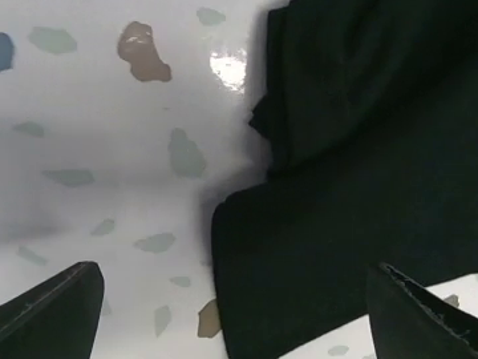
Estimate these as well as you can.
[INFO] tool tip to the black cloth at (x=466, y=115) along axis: 2.2 in
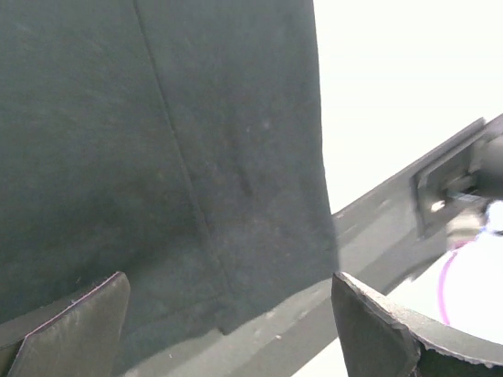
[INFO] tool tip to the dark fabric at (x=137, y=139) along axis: 2.7 in
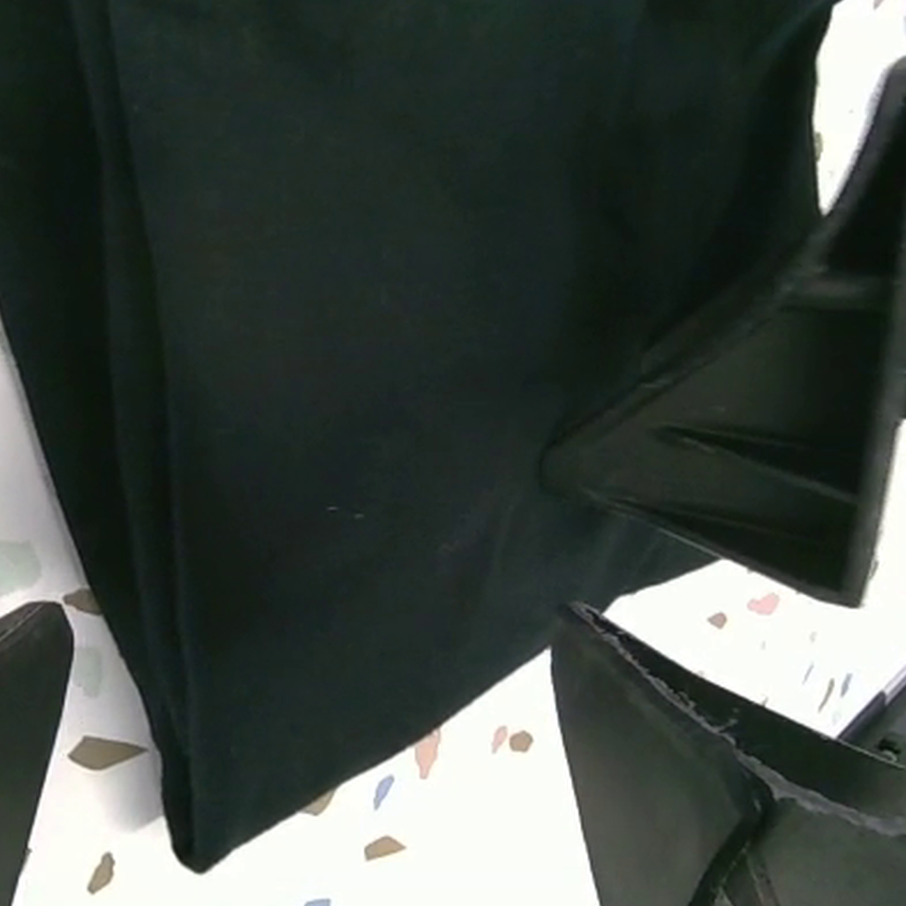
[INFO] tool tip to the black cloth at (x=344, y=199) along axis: 3.0 in
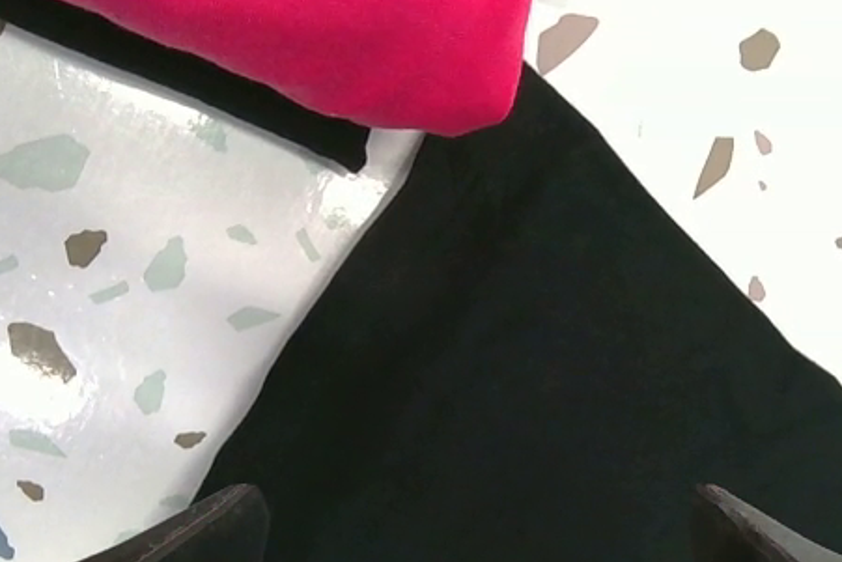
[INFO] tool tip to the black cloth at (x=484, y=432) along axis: 3.1 in
